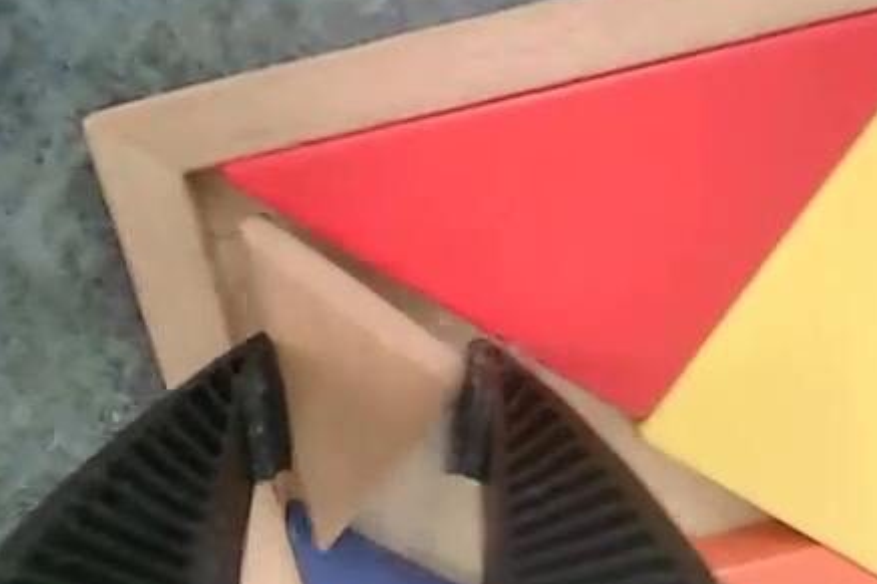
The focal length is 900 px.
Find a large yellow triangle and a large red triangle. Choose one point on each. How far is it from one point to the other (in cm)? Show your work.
Large yellow triangle: pixel (827, 404), depth ≈ 13.0 cm
Large red triangle: pixel (591, 217), depth ≈ 12.0 cm
Offset in the image plane ≈ 4.5 cm
Depth offset = 13.0 − 12.0 = 1.0 cm
Total distance = √(offset in the image plane² + depth offset²) = √(4.5² + 1.0²) = 4.6 cm
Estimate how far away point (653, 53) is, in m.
0.116
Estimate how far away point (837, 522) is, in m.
0.135
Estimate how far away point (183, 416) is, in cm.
10.8
